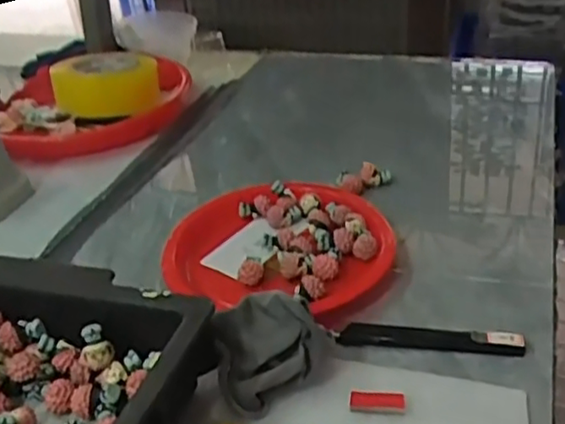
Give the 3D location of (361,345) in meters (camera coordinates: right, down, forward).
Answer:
(0.054, 0.092, 0.457)

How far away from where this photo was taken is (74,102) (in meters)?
0.828

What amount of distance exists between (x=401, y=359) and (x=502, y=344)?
0.067 m

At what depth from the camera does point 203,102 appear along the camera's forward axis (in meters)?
0.835

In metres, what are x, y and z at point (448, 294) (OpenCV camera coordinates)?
(0.123, 0.061, 0.492)

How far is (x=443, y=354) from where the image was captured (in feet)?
1.454

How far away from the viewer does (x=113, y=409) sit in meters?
0.407

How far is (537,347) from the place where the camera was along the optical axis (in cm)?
44.0

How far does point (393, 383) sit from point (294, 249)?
15.3cm

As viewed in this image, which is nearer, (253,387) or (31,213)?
(253,387)

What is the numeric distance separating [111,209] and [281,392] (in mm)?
299

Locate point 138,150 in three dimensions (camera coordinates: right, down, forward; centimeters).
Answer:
(-16.0, -6.8, 75.2)

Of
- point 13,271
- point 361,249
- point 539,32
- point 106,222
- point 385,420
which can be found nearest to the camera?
point 385,420

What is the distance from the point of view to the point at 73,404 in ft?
1.350

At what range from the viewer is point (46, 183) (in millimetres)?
700

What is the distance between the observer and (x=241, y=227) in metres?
0.594

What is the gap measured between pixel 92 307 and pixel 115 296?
19mm

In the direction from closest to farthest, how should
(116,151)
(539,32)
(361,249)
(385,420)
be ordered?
(385,420) < (361,249) < (116,151) < (539,32)

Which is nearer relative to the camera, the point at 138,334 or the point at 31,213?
the point at 138,334

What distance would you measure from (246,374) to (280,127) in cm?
45.1

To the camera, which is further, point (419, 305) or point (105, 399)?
point (419, 305)

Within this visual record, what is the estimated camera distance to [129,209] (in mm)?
642
